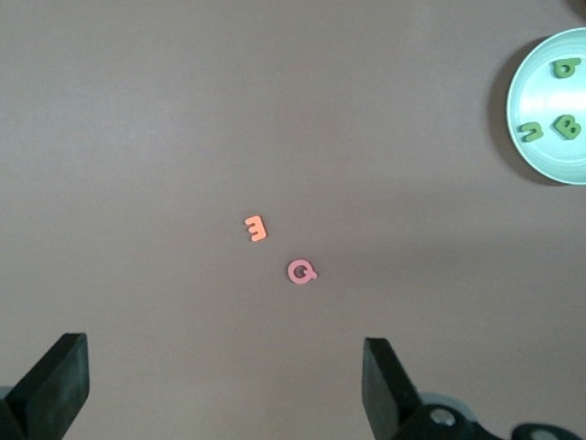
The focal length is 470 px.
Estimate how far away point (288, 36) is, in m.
0.612
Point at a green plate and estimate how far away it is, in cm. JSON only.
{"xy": [572, 123], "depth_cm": 60.6}
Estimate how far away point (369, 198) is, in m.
0.625
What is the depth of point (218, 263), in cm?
63.2
